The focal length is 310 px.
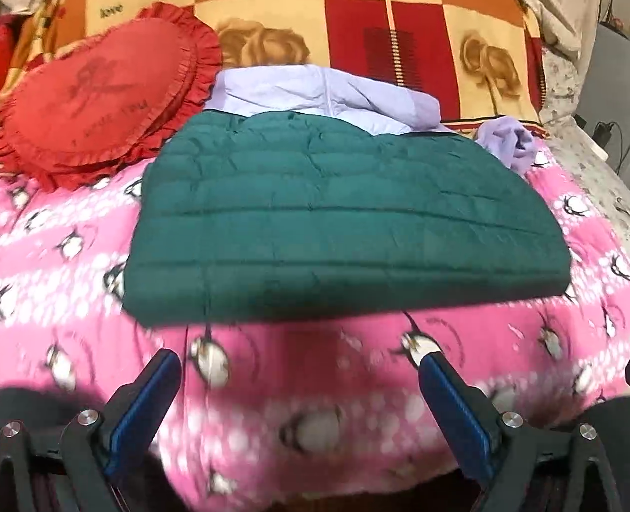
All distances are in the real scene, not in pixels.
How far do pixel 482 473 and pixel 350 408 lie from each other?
0.183m

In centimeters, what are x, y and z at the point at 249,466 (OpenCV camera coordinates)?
(-5.3, 17.5, 21.0)

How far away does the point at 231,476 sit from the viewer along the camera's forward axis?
207mm

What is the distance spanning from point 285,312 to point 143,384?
0.145m

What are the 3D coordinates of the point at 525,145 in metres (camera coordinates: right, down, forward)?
(0.414, -0.222, 0.477)

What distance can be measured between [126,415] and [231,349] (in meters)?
0.169

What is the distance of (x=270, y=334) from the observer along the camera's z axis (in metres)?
0.243

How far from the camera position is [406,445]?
22.8 centimetres

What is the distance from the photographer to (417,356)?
9.86 inches

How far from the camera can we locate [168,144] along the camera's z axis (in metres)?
0.284

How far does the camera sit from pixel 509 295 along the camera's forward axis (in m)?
0.263

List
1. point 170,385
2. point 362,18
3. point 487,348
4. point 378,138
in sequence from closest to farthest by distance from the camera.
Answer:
point 170,385, point 487,348, point 378,138, point 362,18

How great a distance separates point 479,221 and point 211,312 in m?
0.240

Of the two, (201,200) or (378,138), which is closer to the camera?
(201,200)

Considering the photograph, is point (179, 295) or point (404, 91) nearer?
point (179, 295)

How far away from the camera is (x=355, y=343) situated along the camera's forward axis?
0.820 feet

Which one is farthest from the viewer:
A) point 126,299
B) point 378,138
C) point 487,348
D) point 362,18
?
point 362,18

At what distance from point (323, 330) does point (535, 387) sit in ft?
0.832

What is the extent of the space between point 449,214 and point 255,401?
222mm

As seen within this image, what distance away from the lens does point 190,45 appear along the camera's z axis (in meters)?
0.450

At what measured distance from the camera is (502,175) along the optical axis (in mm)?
335

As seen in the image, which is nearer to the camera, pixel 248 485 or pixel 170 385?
pixel 170 385

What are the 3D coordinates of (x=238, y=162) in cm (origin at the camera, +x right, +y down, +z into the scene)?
(-6.7, -8.3, 25.9)
